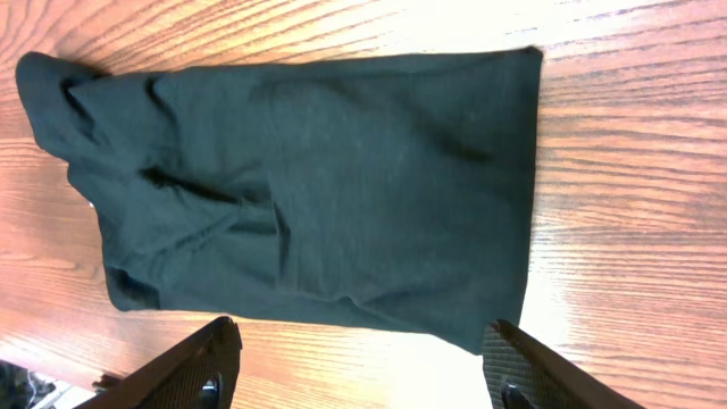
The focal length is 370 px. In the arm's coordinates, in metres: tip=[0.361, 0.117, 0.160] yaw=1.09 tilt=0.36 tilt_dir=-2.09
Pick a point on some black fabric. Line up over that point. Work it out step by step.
Black fabric: pixel (309, 189)
Spot straight below the gripper: (448, 167)
Error right in the picture: about -0.093 m
Error up in the picture: about -0.026 m
Picture right, in the arm's axes = (cos(yaw), sin(yaw)) = (cos(1.09), sin(1.09)) = (0.462, 0.887)
Picture up, in the arm's axes = (-sin(yaw), cos(yaw)) = (-0.887, 0.462)
Move = error right * picture right + error up * picture up = -0.093 * (0.462, 0.887) + (-0.026) * (-0.887, 0.462) = (-0.020, -0.095) m
Goal = tip + move = (0.361, 0.117) + (-0.020, -0.095) = (0.341, 0.022) m
Distance to move = sqrt((-0.020)^2 + (-0.095)^2) = 0.097 m
Lined up before moving (within 0.02 m)? 0.097 >= 0.02, so no
